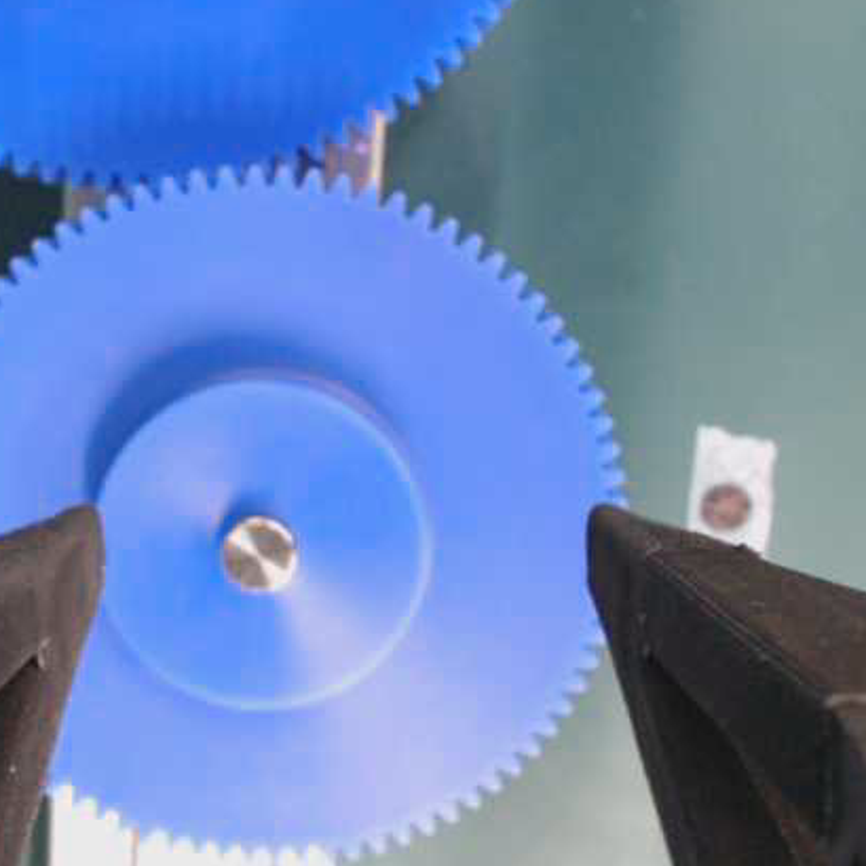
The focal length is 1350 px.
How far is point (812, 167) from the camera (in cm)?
28.6
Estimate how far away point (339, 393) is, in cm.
19.2
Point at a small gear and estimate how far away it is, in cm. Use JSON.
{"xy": [265, 505], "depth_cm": 19.1}
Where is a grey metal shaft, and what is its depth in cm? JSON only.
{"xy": [260, 552], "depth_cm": 19.0}
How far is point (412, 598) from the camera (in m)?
0.195
